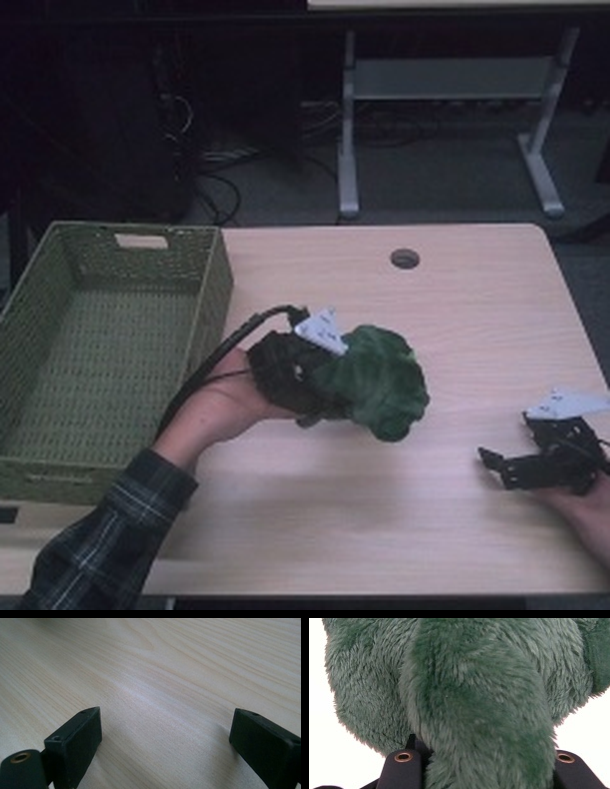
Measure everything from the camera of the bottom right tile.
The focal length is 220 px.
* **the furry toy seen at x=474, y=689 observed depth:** 2.7in
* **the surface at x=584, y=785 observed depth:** 2.5in
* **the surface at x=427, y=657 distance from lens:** 2.9in
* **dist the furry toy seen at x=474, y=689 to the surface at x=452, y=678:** 0.3in
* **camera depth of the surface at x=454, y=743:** 2.7in
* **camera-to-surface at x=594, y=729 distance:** 9.0in
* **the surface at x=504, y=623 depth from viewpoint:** 2.9in
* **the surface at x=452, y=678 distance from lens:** 2.8in
